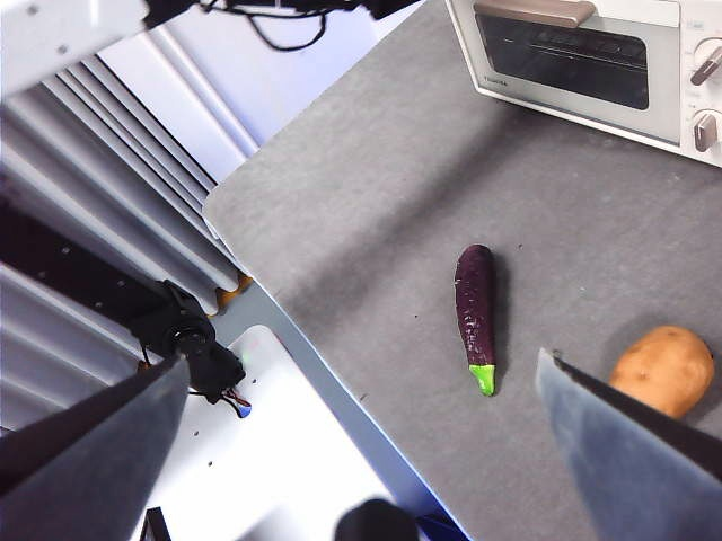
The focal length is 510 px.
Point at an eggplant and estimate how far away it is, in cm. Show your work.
Position in the image: (475, 267)
Edges: (457, 320), (492, 319)
Apparent size = sqrt((492 - 457)^2 + (320 - 319)^2) = 35 px
Actual size ≈ 3.5 cm
Depth = focal length * actual size / apparent size = 510 * 3.5 / 35 = 51.0 cm
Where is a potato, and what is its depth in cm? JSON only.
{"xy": [666, 371], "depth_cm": 39.1}
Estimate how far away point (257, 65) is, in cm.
141.5
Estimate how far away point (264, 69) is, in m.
1.427
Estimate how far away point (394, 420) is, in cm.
52.5
